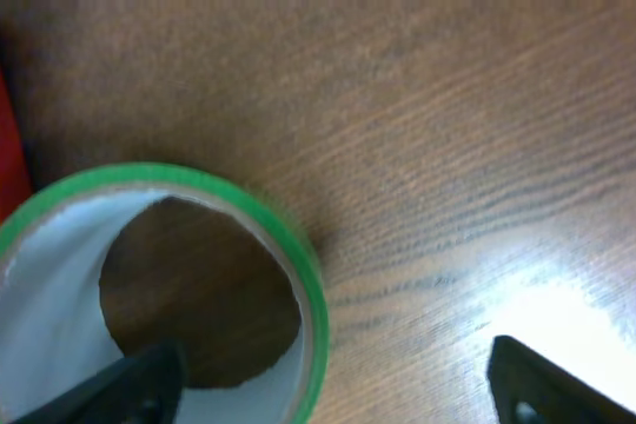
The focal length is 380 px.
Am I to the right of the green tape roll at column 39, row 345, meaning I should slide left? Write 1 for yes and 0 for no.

1

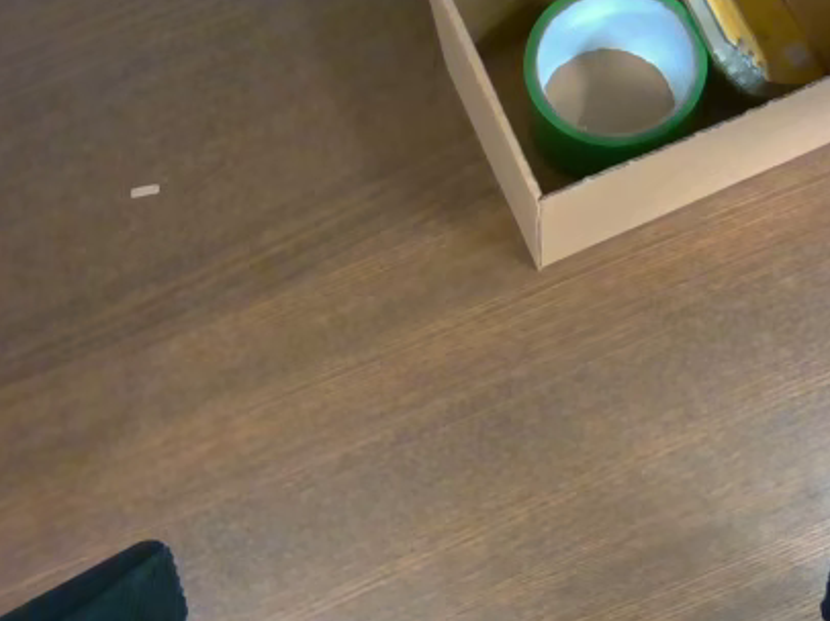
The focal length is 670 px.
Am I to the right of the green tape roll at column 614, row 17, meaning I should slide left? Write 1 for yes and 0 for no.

0

